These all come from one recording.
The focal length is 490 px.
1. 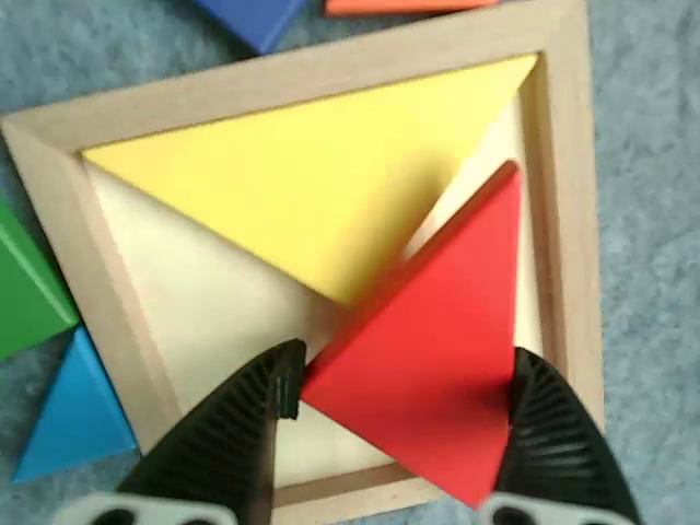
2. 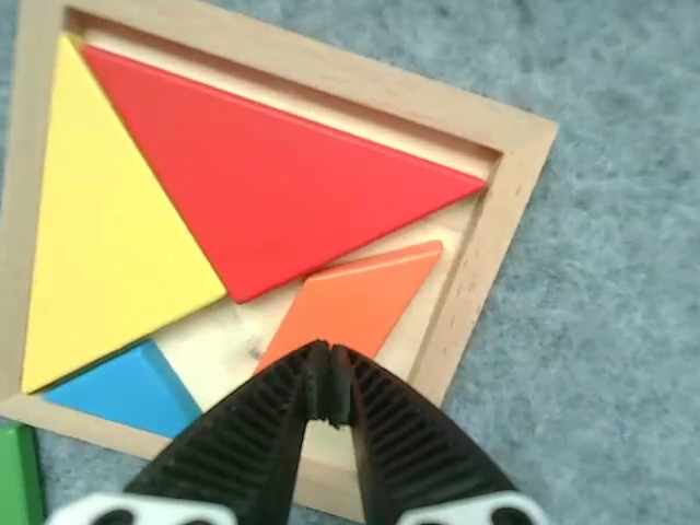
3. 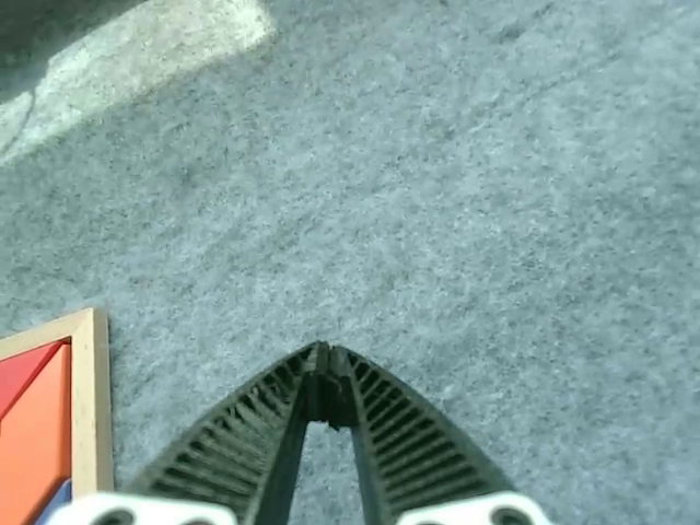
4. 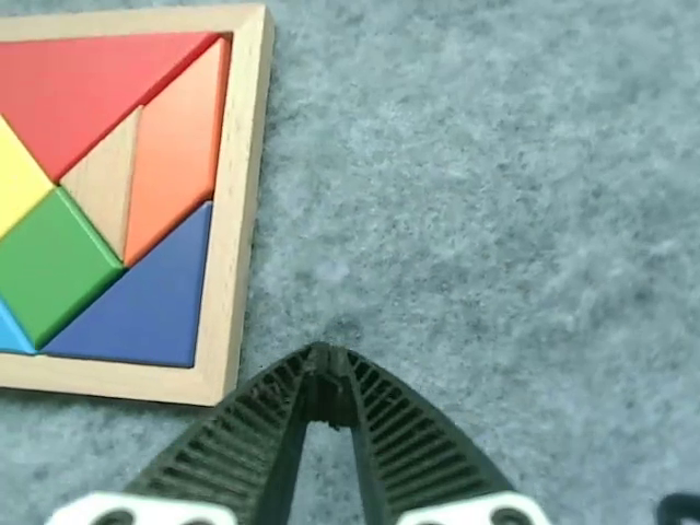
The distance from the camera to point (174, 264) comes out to 140 millimetres.
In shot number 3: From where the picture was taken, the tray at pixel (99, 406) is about 176 millimetres away.
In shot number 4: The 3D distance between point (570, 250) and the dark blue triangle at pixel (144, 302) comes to 117 millimetres.
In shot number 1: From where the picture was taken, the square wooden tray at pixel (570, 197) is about 121 millimetres away.
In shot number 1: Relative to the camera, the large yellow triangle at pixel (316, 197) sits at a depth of 113 millimetres.
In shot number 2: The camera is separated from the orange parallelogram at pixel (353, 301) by 123 millimetres.
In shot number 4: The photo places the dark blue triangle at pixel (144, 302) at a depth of 139 millimetres.
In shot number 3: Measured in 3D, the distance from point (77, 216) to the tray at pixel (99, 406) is 93 millimetres.
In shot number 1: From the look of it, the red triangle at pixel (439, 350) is 102 millimetres from the camera.
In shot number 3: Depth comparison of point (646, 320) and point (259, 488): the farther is point (646, 320).
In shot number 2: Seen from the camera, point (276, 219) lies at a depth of 117 millimetres.
